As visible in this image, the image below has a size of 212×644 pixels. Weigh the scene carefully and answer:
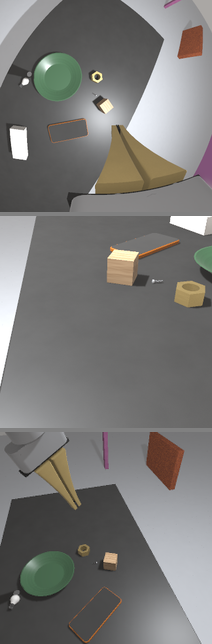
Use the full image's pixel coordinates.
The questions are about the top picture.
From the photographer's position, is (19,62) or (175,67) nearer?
(19,62)

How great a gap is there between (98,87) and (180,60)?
1.913 metres

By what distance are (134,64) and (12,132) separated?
1.873 feet

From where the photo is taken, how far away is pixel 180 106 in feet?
5.783

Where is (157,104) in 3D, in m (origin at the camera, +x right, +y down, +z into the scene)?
(0.696, -0.019, 1.512)

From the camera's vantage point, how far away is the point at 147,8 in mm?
1304

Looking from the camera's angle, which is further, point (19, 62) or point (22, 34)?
point (22, 34)

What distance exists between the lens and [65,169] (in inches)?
17.52

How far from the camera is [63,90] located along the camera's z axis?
0.404 m

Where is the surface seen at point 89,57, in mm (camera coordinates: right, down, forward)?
(-65, -188, 432)

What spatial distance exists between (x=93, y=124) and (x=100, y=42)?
341 mm

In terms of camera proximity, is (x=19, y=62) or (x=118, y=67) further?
(x=118, y=67)

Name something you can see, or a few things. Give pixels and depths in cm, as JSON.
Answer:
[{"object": "bulb", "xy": [24, 82], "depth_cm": 33.0}, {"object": "phone", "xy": [68, 130], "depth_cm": 42.6}, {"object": "plate", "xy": [57, 76], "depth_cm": 39.2}, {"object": "nut", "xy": [98, 75], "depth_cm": 44.3}, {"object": "block", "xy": [18, 142], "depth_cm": 32.3}, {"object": "coin", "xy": [29, 74], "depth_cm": 35.1}]

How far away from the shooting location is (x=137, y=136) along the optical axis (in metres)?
1.442

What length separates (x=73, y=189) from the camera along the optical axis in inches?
18.51

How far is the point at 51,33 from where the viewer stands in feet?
1.179

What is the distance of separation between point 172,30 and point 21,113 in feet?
7.634

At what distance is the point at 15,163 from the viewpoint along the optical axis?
35.3 cm
